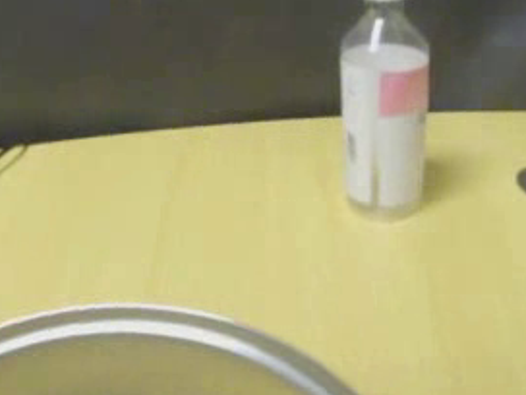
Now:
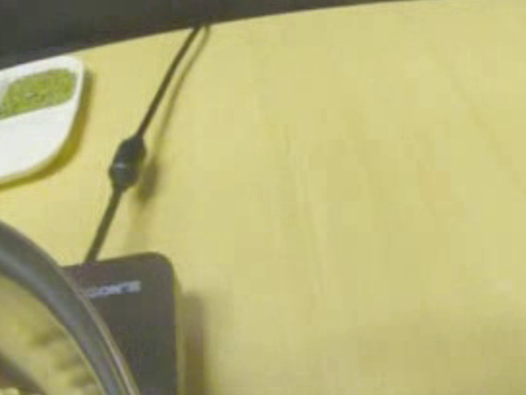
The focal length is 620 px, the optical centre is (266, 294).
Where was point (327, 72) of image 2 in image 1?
[74, 191]
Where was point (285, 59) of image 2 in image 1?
[53, 177]
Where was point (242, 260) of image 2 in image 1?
out of view
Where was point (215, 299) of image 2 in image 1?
out of view
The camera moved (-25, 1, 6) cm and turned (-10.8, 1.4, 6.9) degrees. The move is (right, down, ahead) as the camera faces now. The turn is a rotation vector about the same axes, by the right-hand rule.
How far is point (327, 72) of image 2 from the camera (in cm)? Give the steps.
Same point in image 1: (74, 191)
Lens distortion: too large to triangulate
Depth ≈ 44.2 cm
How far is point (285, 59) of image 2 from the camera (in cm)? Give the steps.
Same point in image 1: (53, 177)
Lens distortion: too large to triangulate
Depth ≈ 46.0 cm
